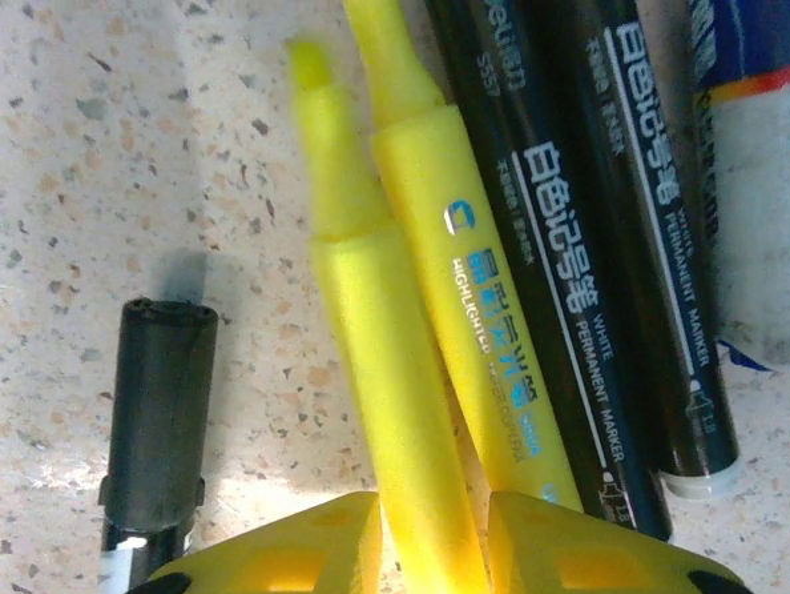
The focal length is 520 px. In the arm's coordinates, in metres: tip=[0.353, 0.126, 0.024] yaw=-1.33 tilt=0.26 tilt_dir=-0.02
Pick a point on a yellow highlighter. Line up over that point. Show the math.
Yellow highlighter: pixel (386, 400)
Spot straight below the gripper: (435, 518)
Gap right in the image ~ -0.009 m
Gap up in the image ~ 0.024 m
Image right, in the arm's axes = (cos(yaw), sin(yaw)) = (cos(-1.33), sin(-1.33)) = (0.238, -0.971)
Image up, in the arm's axes = (-sin(yaw), cos(yaw)) = (0.971, 0.238)
Move = gap right * image right + gap up * image up = -0.009 * (0.238, -0.971) + 0.024 * (0.971, 0.238) = (0.021, 0.014) m
Goal = tip + move = (0.353, 0.126) + (0.021, 0.014) = (0.374, 0.140) m
Length of the move = sqrt(0.021**2 + 0.014**2) = 0.025 m
Lined up already (within 0.02 m)? 0.025 >= 0.02, so no
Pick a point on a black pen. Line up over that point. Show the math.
Black pen: pixel (160, 400)
Spot straight below the gripper: (435, 518)
Gap right in the image ~ -0.046 m
Gap up in the image ~ 0.024 m
Image right, in the arm's axes = (cos(yaw), sin(yaw)) = (cos(-1.33), sin(-1.33)) = (0.238, -0.971)
Image up, in the arm's axes = (-sin(yaw), cos(yaw)) = (0.971, 0.238)
Move = gap right * image right + gap up * image up = -0.046 * (0.238, -0.971) + 0.024 * (0.971, 0.238) = (0.012, 0.050) m
Goal = tip + move = (0.353, 0.126) + (0.012, 0.050) = (0.365, 0.176) m
Length of the move = sqrt(0.012**2 + 0.050**2) = 0.051 m
Lined up already (within 0.02 m)? 0.051 >= 0.02, so no
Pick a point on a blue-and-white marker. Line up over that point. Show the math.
Blue-and-white marker: pixel (778, 173)
Spot straight below the gripper: (435, 518)
Gap right in the image ~ 0.050 m
Gap up in the image ~ 0.058 m
Image right, in the arm's axes = (cos(yaw), sin(yaw)) = (cos(-1.33), sin(-1.33)) = (0.238, -0.971)
Image up, in the arm's axes = (-sin(yaw), cos(yaw)) = (0.971, 0.238)
Move = gap right * image right + gap up * image up = 0.050 * (0.238, -0.971) + 0.058 * (0.971, 0.238) = (0.068, -0.035) m
Goal = tip + move = (0.353, 0.126) + (0.068, -0.035) = (0.421, 0.091) m
Length of the move = sqrt(0.068**2 + (-0.035)**2) = 0.076 m
Lined up already (within 0.02 m)? 0.076 >= 0.02, so no
